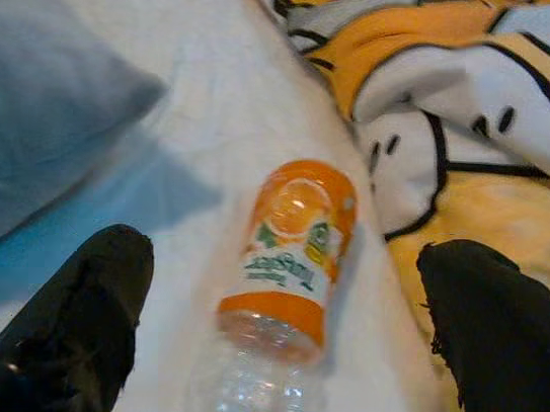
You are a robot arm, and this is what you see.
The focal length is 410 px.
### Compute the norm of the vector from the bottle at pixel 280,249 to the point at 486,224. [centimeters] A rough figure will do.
10 cm

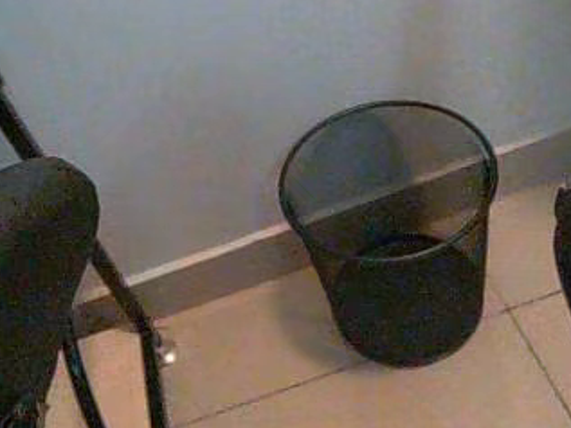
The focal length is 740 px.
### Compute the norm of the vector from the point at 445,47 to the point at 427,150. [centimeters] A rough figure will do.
14 cm

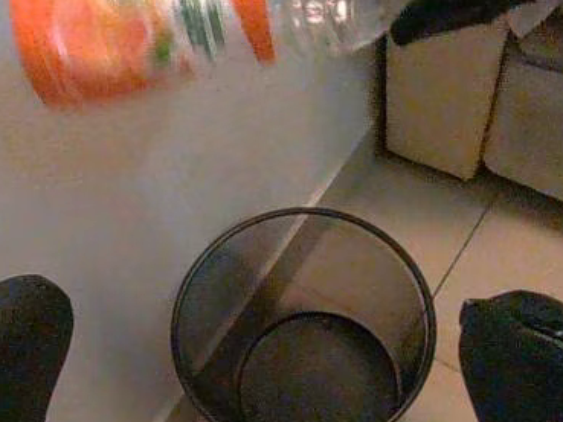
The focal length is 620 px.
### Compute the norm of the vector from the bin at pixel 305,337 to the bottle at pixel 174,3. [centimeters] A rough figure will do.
66 cm

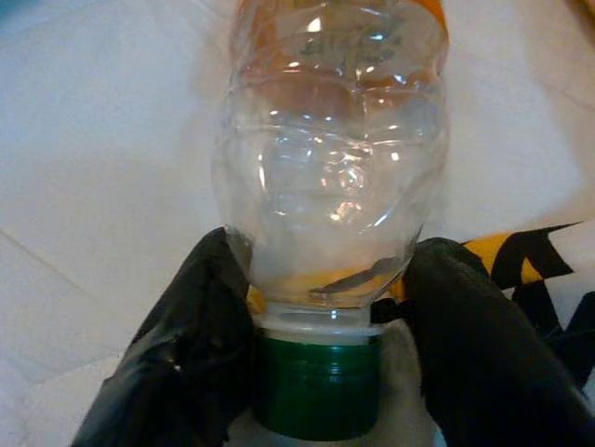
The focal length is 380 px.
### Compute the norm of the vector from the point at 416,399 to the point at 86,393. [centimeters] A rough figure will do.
8 cm

